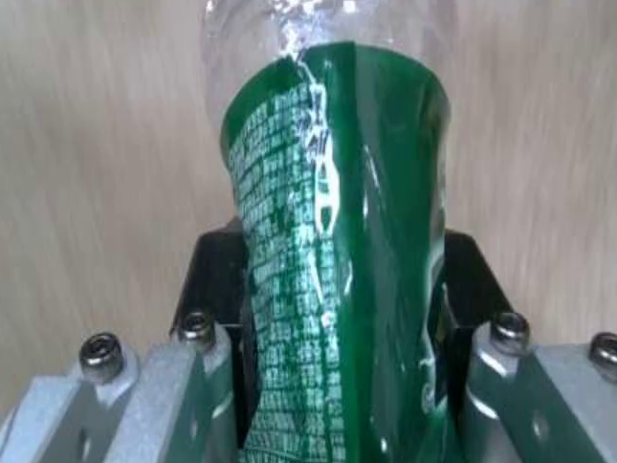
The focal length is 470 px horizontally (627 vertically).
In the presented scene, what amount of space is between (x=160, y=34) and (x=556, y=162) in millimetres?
273

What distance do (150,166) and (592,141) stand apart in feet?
0.98

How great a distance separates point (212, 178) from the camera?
0.27 metres

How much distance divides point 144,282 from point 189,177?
0.05 meters

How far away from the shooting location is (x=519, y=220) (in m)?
0.29

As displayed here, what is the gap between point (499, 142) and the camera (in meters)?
0.32

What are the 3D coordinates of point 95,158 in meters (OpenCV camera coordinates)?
(-0.123, -0.032, 0.261)

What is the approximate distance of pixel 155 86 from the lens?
0.932 ft

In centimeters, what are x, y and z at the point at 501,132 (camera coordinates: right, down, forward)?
(13.1, -5.0, 31.8)

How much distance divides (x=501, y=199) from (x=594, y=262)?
0.06 meters

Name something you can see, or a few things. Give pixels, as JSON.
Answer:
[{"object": "clear bottle", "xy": [336, 268]}]

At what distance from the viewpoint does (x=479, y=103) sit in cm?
32.6

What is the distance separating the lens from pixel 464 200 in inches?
11.42

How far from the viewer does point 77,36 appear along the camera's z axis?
0.29m

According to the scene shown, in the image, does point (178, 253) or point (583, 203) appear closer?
point (178, 253)

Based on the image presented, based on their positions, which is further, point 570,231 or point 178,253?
point 570,231

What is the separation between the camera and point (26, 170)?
25.8cm
